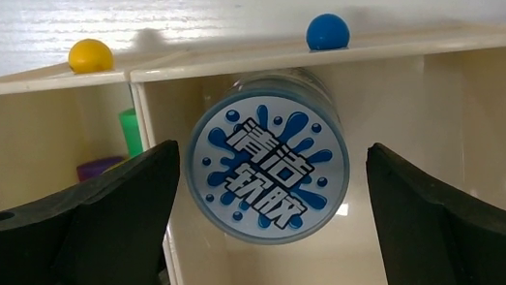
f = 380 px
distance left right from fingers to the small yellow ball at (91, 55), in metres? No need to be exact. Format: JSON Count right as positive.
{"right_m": -0.08}

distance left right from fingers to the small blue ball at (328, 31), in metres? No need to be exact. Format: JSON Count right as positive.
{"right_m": 0.02}

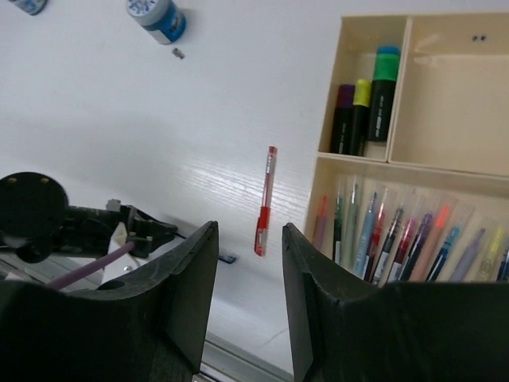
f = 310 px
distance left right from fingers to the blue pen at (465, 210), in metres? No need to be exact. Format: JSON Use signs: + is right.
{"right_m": 0.23}

